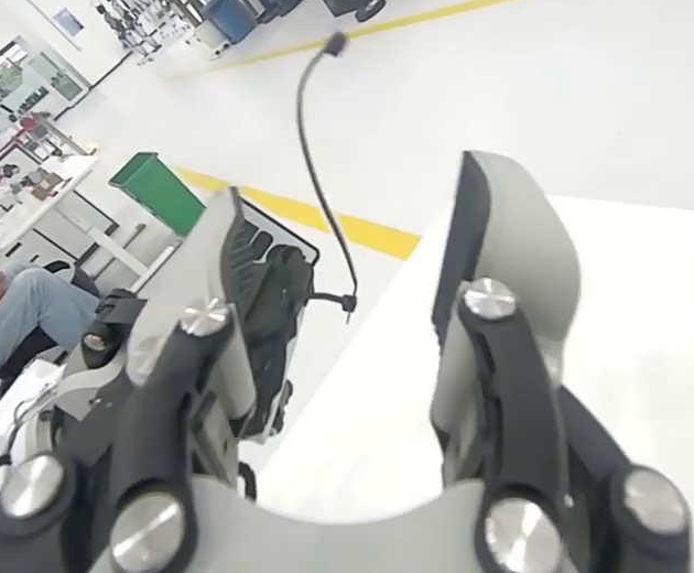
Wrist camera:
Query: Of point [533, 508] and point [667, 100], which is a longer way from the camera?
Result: Point [667, 100] lies farther out.
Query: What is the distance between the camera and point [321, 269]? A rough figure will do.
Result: Somewhere near 6 feet.
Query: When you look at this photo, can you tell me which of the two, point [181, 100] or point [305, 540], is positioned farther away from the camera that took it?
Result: Point [181, 100], by depth.
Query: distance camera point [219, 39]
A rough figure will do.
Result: Point [219, 39] sits about 17 feet away.
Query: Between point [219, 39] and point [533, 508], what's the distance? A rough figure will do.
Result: I get 20 feet.
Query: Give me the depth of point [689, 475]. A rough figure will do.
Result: Depth: 1 foot.
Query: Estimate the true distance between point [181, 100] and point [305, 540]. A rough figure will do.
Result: roughly 18 feet
